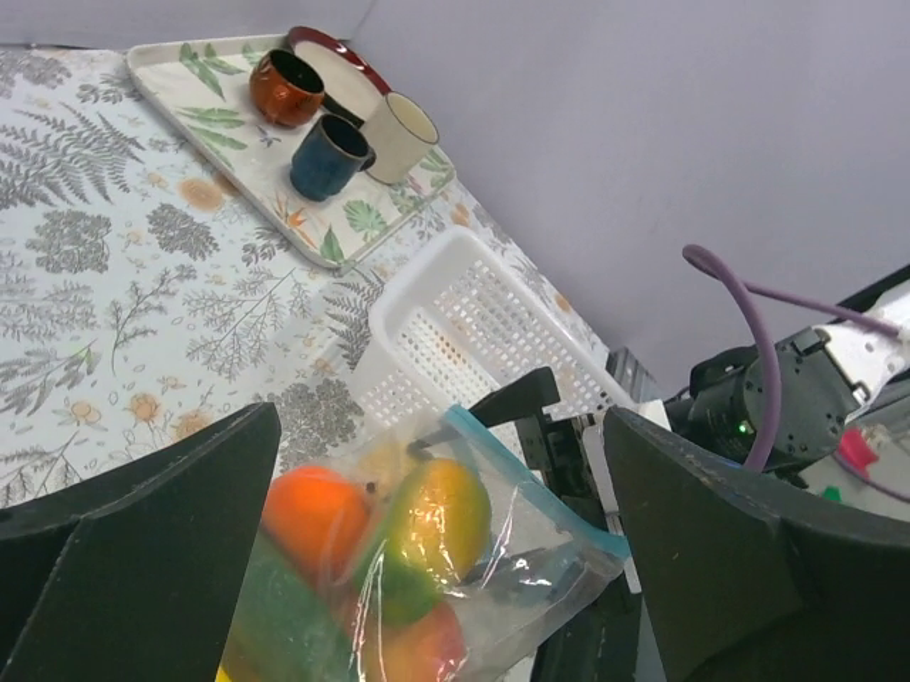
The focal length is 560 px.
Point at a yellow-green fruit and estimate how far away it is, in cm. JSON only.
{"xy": [431, 539], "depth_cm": 29.7}
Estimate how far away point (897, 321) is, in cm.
40.9
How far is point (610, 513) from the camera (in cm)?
29.7
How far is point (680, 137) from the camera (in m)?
0.85
